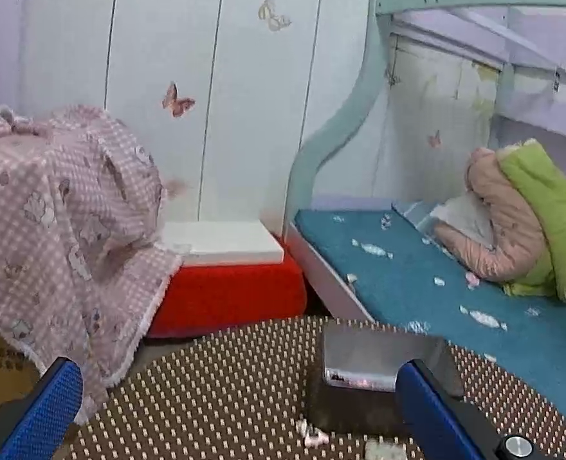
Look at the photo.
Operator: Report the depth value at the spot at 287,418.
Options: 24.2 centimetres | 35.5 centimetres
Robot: 35.5 centimetres
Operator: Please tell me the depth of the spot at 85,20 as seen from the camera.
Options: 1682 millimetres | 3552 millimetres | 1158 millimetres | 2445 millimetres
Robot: 1158 millimetres
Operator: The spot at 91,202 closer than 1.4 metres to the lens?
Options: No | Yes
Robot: Yes
